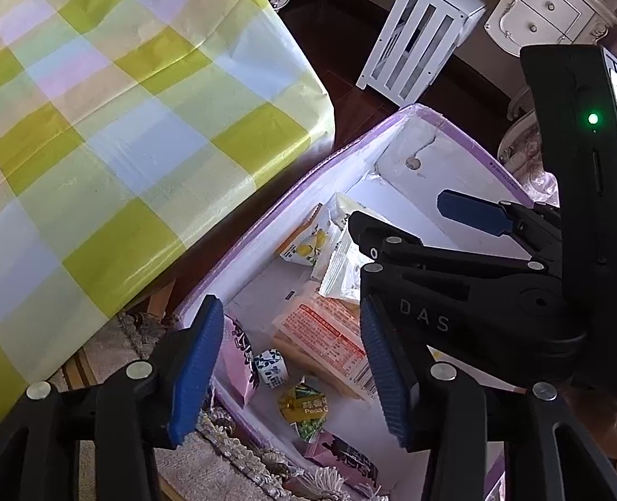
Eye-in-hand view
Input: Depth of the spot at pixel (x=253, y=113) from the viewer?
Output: That's 21.8cm.
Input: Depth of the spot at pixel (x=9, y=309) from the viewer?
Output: That's 12.7cm.
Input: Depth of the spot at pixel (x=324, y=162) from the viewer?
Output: That's 24.7cm.
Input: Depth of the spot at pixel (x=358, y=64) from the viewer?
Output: That's 127.3cm.
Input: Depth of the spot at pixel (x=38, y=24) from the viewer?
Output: That's 19.1cm.
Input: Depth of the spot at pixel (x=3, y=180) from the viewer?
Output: That's 14.8cm.
